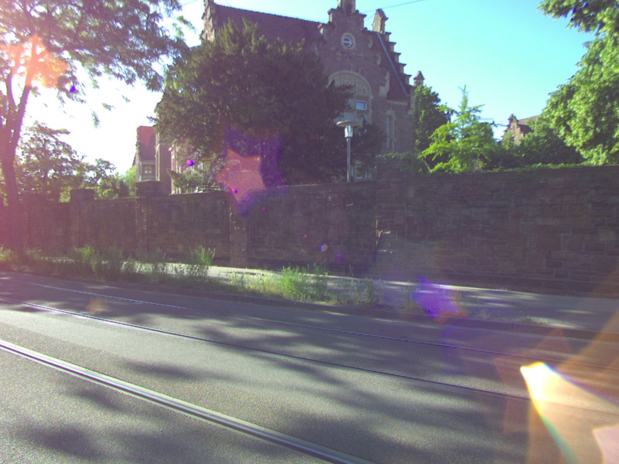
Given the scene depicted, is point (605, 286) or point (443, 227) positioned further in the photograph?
point (443, 227)

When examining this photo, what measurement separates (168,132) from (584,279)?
16918 mm

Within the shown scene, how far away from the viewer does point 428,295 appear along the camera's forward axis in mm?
8488

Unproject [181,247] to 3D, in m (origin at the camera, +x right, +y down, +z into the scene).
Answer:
(-4.23, 0.49, 14.87)

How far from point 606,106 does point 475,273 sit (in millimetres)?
9097

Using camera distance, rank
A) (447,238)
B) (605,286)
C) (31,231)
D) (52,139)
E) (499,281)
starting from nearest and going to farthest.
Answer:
(605,286) < (499,281) < (447,238) < (31,231) < (52,139)

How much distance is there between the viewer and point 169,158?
66.2m

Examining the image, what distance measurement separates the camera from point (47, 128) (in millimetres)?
43729

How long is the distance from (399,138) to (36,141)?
34.2m

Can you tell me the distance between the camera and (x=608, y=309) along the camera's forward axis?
7386 mm

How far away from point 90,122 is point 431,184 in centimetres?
1548

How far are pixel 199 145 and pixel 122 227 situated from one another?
15.7ft

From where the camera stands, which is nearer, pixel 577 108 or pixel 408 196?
pixel 408 196

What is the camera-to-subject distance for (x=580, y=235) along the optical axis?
8.61 meters

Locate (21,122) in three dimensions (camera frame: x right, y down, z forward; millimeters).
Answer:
(-9364, -3476, 14163)

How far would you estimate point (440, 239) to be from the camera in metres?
10.0

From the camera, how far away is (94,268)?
37.4 ft

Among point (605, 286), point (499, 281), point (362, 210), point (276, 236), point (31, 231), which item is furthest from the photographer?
point (31, 231)

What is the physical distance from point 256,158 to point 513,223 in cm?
1324

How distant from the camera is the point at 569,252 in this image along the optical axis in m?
8.69

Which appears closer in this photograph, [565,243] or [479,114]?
[565,243]

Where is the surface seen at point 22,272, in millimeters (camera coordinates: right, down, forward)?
(-8953, 1225, 13731)

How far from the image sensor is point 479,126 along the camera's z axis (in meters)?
43.9
